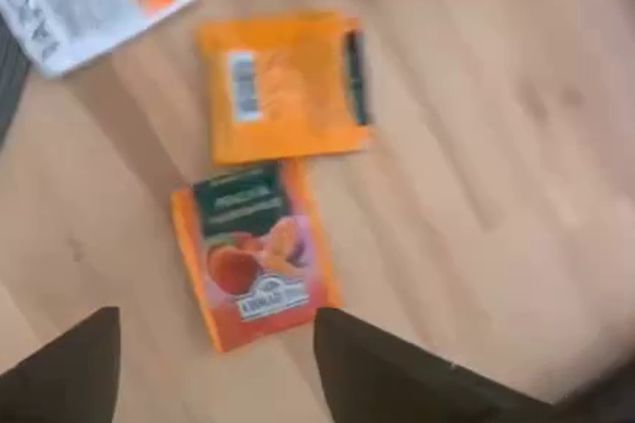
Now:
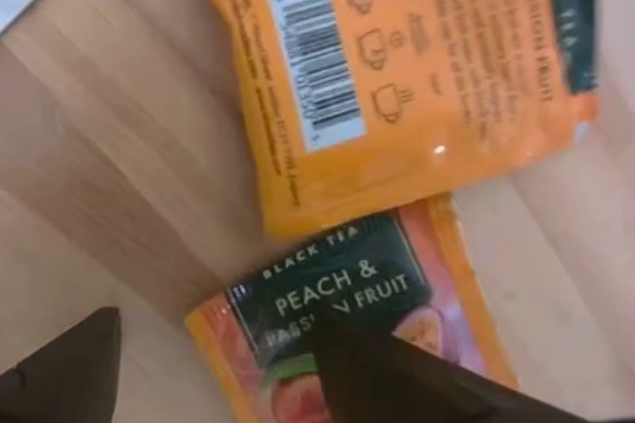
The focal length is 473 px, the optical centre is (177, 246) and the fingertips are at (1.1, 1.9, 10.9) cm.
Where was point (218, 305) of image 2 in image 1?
[186, 193]
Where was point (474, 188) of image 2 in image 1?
[313, 161]
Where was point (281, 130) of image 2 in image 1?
[227, 108]
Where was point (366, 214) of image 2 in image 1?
[261, 158]
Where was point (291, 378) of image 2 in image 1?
[218, 246]
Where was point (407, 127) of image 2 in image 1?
[281, 122]
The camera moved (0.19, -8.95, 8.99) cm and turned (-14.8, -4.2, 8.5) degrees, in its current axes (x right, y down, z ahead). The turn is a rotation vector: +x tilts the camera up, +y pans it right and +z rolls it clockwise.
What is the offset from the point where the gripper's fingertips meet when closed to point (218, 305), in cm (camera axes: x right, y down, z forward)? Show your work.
Same point in image 1: (186, 193)
Lens distortion: small
Without the rotation = (186, 193) rotated by (14.8, 4.2, -8.5) degrees = (205, 59)
Parallax in y = 59 - 305 = -246 px
Pixels from centre = 59 - 246 = -187 px
Depth = (focal length · move down - pixels from centre · move ahead) / parallax = (473 · (-8.95) - (-187) · 8.99) / (-246) = (-4233.35 - (-1681.13)) / (-246) = -2552.22 / (-246) = 10.4 cm
Right of the camera = (x - centre x) · depth / focal length = (218 - 177) · 10.4 / 473 = 0.9 cm
Down from the camera = (y - centre y) · depth / focal length = (305 - 246) · 10.4 / 473 = 1.3 cm
From the fingertips = (right, down, depth) - fingertips = (0.9, 1.3, 10.4) - (1.1, 1.9, 10.9) = (-0.2, -0.6, -0.5) cm
Between the fingers? yes
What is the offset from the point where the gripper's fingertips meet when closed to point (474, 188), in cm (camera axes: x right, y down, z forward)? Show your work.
Same point in image 1: (313, 161)
Lens distortion: small
Without the rotation = (313, 161) rotated by (14.8, 4.2, -8.5) degrees = (341, -3)
Parallax in y = -3 - 188 = -191 px
Pixels from centre = -3 - 246 = -249 px
Depth = (focal length · move down - pixels from centre · move ahead) / parallax = (473 · (-8.95) - (-249) · 8.99) / (-191) = (-4233.35 - (-2238.51)) / (-191) = -1994.84 / (-191) = 10.4 cm
Right of the camera = (x - centre x) · depth / focal length = (474 - 177) · 10.4 / 473 = 6.5 cm
Down from the camera = (y - centre y) · depth / focal length = (188 - 246) · 10.4 / 473 = -1.3 cm
From the fingertips = (right, down, depth) - fingertips = (6.5, -1.3, 10.4) - (1.1, 1.9, 10.9) = (5.4, -3.2, -0.5) cm
Between the fingers? no
